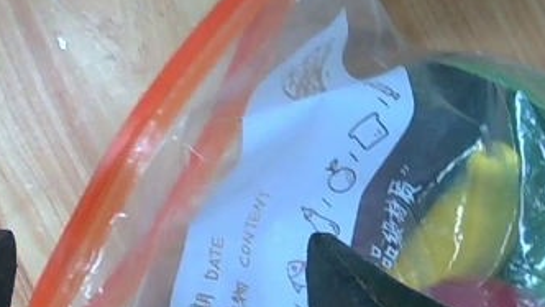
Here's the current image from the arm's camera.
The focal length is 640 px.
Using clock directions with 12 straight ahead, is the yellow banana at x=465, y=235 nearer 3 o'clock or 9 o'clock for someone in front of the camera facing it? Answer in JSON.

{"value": "9 o'clock"}

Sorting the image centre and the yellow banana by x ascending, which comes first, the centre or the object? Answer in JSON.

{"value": "the centre"}

